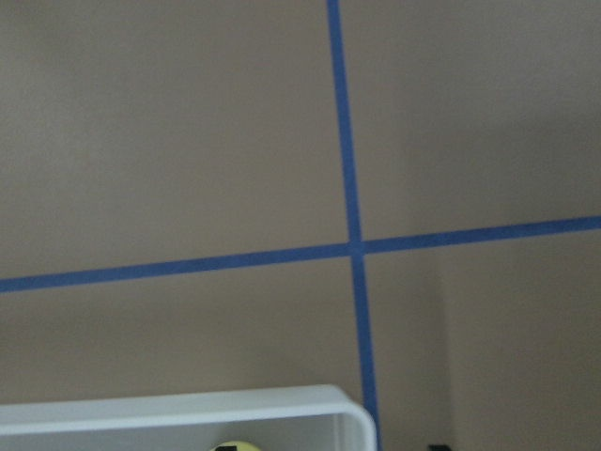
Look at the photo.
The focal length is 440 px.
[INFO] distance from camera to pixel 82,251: 317 mm.
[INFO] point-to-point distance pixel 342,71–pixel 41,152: 233 mm.
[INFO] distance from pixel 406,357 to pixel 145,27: 311 mm.
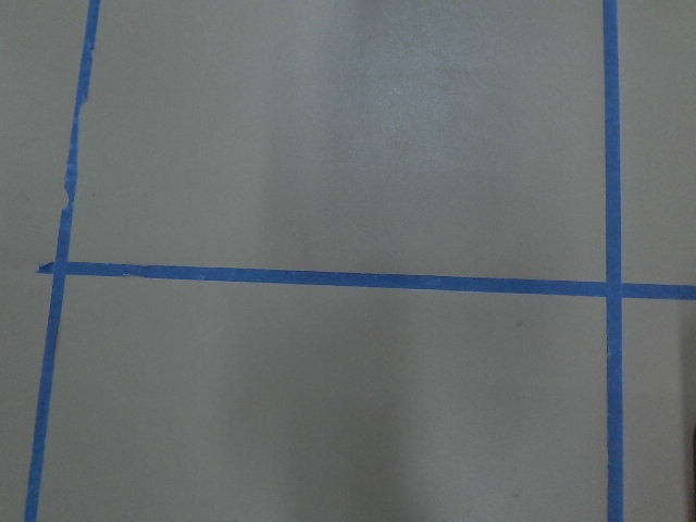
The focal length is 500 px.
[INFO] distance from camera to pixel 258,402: 355 mm.
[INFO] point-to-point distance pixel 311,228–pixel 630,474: 269 mm.
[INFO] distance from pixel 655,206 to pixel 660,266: 42 mm.
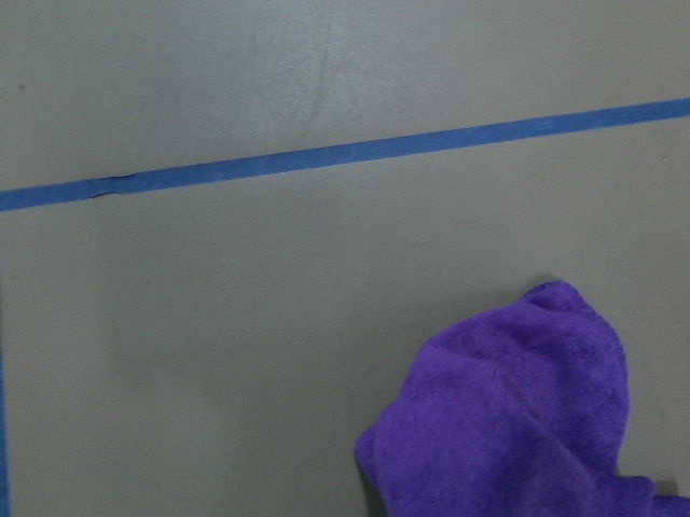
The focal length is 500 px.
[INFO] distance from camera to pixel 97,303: 235 mm.
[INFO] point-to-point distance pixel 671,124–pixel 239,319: 246 mm.
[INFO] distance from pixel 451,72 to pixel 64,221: 208 mm.
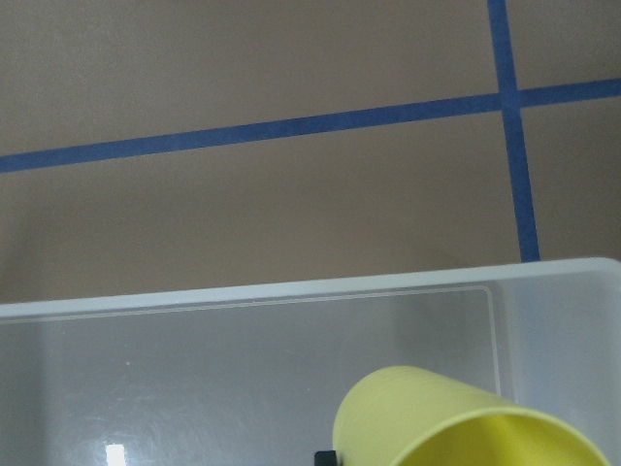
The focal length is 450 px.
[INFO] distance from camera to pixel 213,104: 258 mm.
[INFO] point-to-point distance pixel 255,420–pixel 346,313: 78 mm.
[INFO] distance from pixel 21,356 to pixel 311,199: 191 mm.
